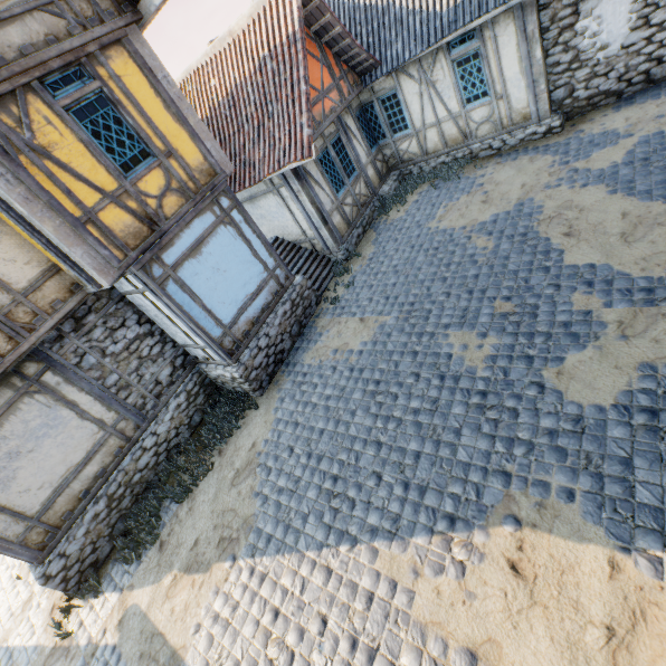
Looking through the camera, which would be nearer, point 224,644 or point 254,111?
point 224,644

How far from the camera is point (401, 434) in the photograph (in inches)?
238

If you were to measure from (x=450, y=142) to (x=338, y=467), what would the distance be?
10732 mm

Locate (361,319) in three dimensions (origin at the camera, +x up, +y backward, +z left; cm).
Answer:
(34, -876, -68)

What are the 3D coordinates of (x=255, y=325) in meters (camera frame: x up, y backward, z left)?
(0.18, -8.78, 1.93)

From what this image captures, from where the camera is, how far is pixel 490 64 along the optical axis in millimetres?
9699

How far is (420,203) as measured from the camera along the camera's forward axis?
11304 mm

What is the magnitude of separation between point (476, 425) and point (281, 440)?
12.5 ft

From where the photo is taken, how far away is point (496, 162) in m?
10.7

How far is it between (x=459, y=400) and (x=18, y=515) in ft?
27.0

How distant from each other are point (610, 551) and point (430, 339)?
410 centimetres

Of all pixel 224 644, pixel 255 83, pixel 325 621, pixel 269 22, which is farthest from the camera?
pixel 255 83

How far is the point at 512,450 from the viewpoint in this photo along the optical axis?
503cm

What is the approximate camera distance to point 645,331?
17.3 ft

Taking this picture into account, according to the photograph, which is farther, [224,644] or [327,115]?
[327,115]

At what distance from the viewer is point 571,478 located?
4.48 metres

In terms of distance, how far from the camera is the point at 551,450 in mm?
4798

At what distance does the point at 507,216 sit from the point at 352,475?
276 inches

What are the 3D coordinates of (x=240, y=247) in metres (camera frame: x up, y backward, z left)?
(2.04, -8.45, 2.20)

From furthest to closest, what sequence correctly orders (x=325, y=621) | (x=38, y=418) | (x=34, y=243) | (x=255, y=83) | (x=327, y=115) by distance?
(x=327, y=115) → (x=255, y=83) → (x=38, y=418) → (x=34, y=243) → (x=325, y=621)

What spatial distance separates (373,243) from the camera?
11082mm

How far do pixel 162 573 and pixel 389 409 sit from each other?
16.9 feet
